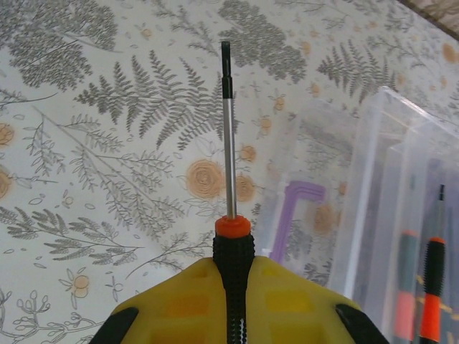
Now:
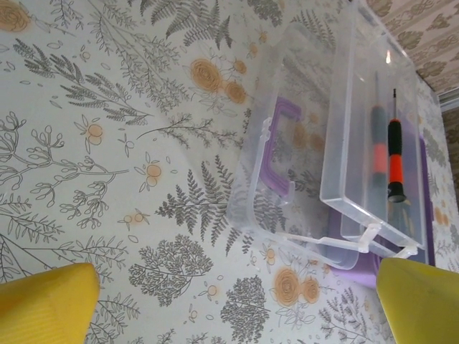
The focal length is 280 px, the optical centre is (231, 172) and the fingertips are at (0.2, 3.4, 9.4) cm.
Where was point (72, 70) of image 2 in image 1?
[55, 222]
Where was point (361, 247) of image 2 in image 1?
out of view
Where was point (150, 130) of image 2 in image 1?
[140, 264]
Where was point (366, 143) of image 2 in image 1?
[389, 286]
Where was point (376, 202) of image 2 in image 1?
out of view
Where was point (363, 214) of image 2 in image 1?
out of view
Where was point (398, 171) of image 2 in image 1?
[433, 321]
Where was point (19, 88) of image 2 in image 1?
[3, 259]
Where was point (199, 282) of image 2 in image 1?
out of view
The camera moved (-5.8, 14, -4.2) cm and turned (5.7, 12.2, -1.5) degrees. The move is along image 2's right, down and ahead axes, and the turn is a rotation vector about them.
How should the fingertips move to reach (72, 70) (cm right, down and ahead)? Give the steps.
Match in image 1: (55, 222)
Lens distortion: small
Without the rotation = (55, 222) rotated by (-5.7, -12.2, 1.5) degrees = (-51, 257)
Disparity in y = 257 − 70 = 187 px
Pixels from centre = 257 − 172 = 85 px
Depth = (focal length × move down − pixels from centre × move ahead) / disparity = (280 × 14 − 85 × (-4.2)) / 187 = (3920 − (-357)) / 187 = 4277 / 187 = 22.9 cm
Right of the camera ≈ -13.2 cm
Down from the camera ≈ -8.4 cm
From the fingertips = (right, down, depth) − fingertips = (-13.2, -8.4, 22.9) − (0.2, 3.4, 9.4) = (-13.4, -11.8, 13.5) cm
Between the fingers? no
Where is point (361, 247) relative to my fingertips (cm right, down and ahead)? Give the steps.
Match in image 1: out of view, so can't triangulate
Depth by eye ≈ 25.0 cm
Right of the camera = (x − centre x) × depth / focal length = (361 − 231) × 25.0 / 280 = 11.6 cm
Down from the camera = (y − centre y) × depth / focal length = (247 − 172) × 25.0 / 280 = 6.7 cm
From the fingertips = (right, down, depth) − fingertips = (11.6, 6.7, 25.0) − (0.2, 3.4, 9.4) = (11.4, 3.3, 15.6) cm
Between the fingers? no
